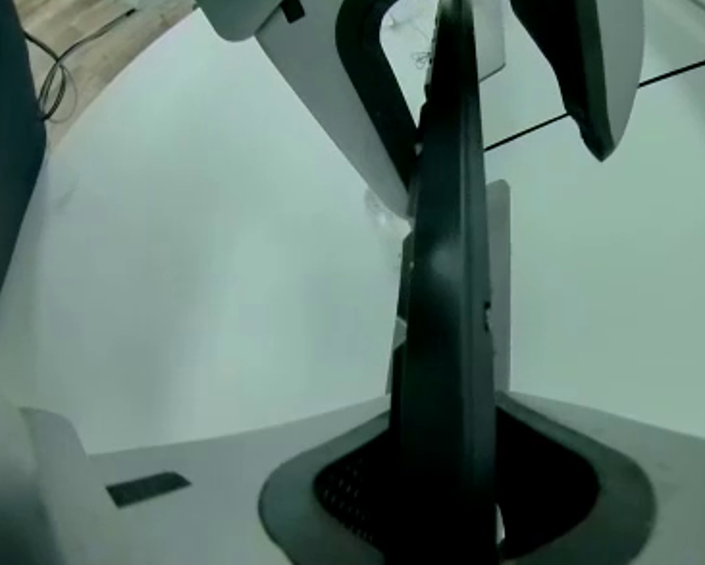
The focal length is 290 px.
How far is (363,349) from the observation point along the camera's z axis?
0.51 m

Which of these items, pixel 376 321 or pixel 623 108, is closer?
pixel 623 108

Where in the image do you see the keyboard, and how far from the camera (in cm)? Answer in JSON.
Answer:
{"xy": [443, 328], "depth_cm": 8.0}

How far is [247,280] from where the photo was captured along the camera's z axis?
0.43m

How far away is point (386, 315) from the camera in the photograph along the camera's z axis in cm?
54.2

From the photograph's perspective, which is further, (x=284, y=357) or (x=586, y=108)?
(x=284, y=357)

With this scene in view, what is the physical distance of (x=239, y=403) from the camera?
1.298 feet

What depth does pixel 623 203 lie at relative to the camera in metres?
0.43

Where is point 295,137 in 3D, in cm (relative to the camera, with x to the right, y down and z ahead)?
(-11.3, -25.3, 50.5)

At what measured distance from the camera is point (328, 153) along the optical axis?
0.54 meters

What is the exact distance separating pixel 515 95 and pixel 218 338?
1040 millimetres

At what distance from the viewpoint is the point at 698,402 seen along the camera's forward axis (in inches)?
9.21

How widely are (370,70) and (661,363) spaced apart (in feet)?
1.92

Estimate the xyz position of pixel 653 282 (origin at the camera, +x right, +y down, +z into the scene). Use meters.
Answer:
(0.541, 0.019, 0.348)

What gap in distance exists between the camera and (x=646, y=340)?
0.34 meters

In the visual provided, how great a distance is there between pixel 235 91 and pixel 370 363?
0.52m

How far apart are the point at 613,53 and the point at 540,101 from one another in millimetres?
920
